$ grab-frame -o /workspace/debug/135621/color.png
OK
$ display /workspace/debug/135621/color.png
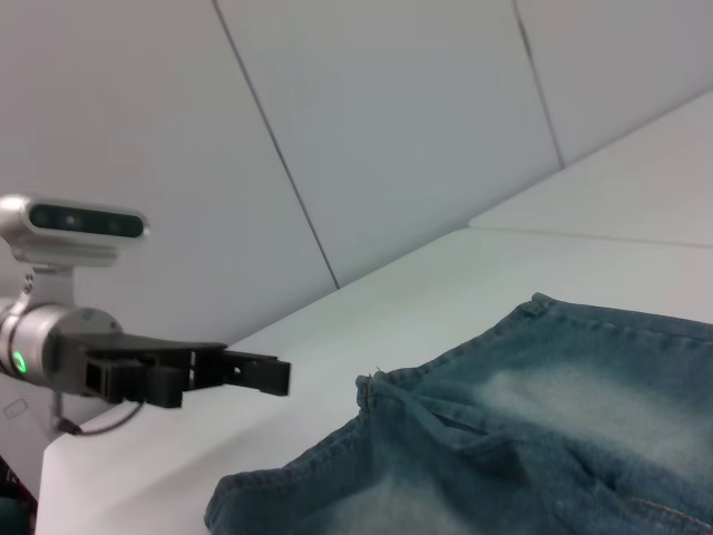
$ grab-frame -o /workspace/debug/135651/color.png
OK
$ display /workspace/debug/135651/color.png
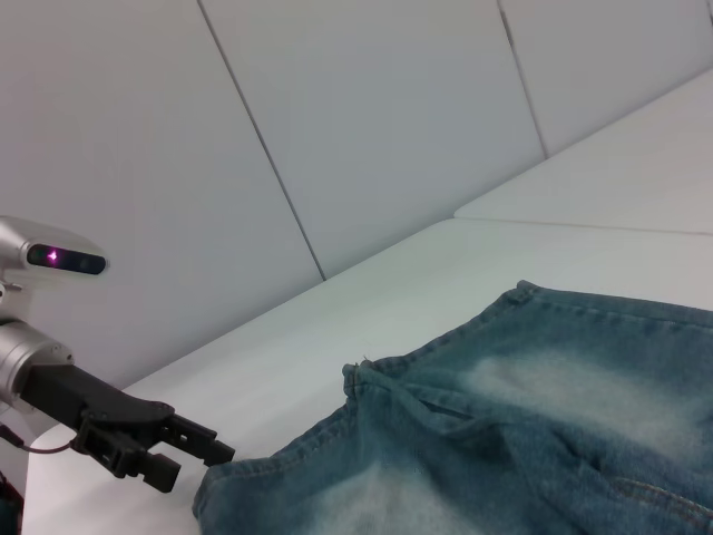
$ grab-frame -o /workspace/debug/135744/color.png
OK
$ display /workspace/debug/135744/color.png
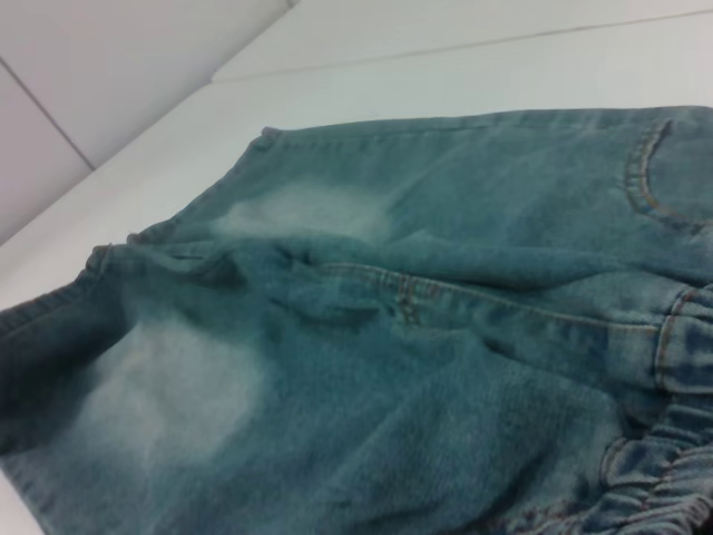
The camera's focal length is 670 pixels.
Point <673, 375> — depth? About 23.8 cm from the camera.
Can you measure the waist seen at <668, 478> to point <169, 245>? 38.5 cm
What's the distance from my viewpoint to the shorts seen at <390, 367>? It's roughly 31.4 cm from the lens.
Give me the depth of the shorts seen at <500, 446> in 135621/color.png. Roughly 36.4 cm from the viewpoint.
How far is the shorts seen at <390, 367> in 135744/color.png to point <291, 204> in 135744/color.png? Around 22.8 cm, point to point.
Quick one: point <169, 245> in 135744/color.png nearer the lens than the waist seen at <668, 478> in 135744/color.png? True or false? False
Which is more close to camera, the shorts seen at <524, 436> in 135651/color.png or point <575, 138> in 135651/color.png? Looks like the shorts seen at <524, 436> in 135651/color.png.
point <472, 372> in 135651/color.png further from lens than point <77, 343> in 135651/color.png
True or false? False
